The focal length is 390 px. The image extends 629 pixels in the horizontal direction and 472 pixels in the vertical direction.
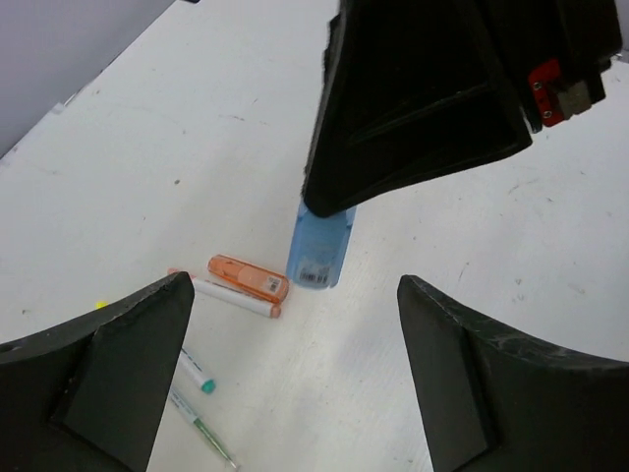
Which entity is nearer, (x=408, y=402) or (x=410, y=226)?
(x=408, y=402)

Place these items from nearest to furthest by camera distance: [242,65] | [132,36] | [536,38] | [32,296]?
[536,38] < [32,296] < [242,65] < [132,36]

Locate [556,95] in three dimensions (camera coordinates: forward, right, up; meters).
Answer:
(0.100, 0.065, 0.038)

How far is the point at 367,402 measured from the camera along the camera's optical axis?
1.091ft

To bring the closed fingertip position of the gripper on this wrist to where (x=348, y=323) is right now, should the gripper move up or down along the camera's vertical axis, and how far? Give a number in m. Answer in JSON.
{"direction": "down", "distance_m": 0.062}

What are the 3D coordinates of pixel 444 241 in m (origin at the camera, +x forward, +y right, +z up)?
(0.388, 0.139, -0.002)

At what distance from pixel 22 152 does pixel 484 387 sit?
0.597 m

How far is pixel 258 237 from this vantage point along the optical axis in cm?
40.9

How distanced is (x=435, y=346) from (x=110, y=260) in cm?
39.5

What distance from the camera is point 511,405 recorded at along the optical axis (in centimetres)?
6.7

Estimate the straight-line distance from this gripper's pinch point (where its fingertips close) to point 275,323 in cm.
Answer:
23.0

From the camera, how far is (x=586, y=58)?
0.305 ft

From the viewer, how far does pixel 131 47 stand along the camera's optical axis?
1.842 ft

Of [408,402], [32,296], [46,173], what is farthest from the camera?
[46,173]

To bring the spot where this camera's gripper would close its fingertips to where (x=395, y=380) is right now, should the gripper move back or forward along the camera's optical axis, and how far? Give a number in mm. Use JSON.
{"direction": "forward", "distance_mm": 188}

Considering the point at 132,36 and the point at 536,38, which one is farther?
the point at 132,36

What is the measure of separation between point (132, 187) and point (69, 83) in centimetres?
22.9

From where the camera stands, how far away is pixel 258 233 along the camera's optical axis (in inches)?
16.19

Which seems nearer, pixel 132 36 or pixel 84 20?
pixel 84 20

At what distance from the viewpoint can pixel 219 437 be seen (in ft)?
1.085

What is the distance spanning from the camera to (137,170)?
462mm

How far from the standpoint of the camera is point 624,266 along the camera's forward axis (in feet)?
1.183

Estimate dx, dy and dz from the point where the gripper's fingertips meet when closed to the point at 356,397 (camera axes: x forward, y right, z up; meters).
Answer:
(0.185, 0.048, -0.121)

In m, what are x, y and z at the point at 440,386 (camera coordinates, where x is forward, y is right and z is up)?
(0.103, 0.036, -0.039)

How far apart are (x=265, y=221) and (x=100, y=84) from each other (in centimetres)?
33.5

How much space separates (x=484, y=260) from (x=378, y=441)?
0.195m
